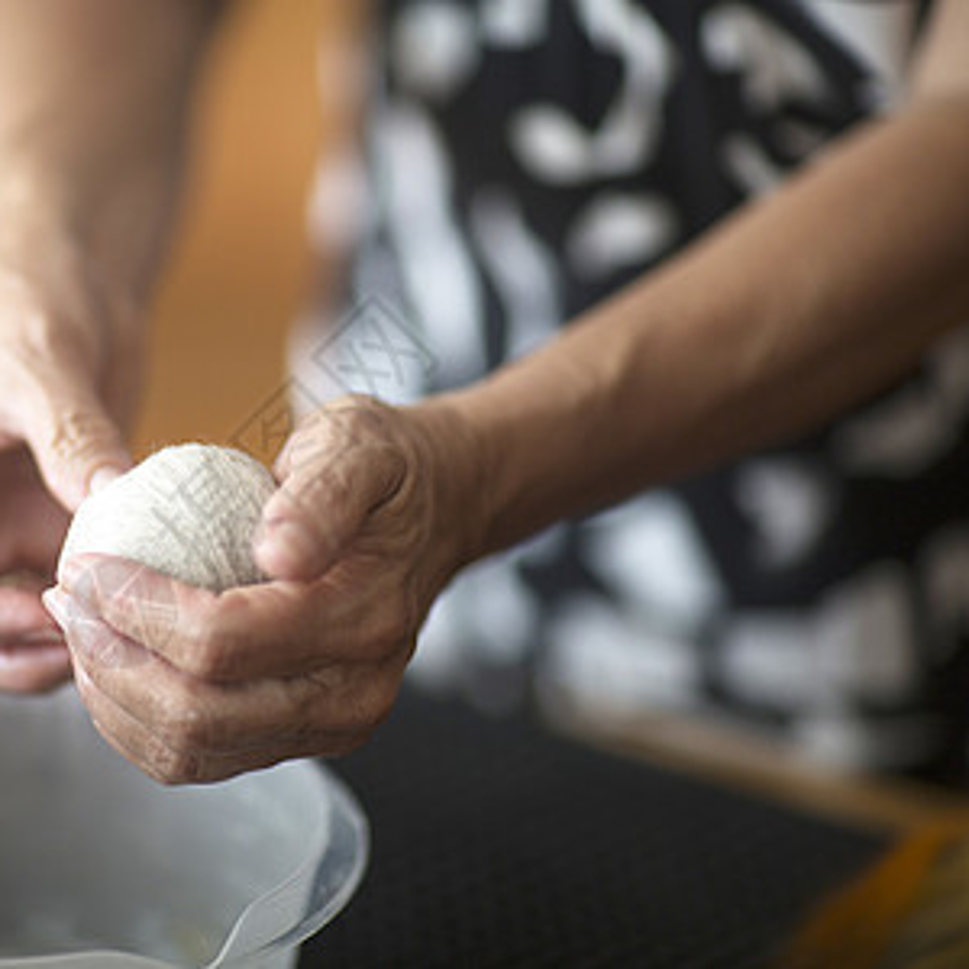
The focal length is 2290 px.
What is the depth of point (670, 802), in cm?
88.2
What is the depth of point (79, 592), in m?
0.634
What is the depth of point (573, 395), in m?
0.749
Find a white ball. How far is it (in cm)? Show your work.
Position in the image: (179, 515)
Edge pixels: (72, 528), (266, 502)
Size in pixels = sqrt((266 - 72)**2 + (528 - 502)**2) = 196 px
Real size ~ 5.6 cm
Depth = focal length * real size / size in pixels = 2290 * 5.6 / 196 = 65.4 cm
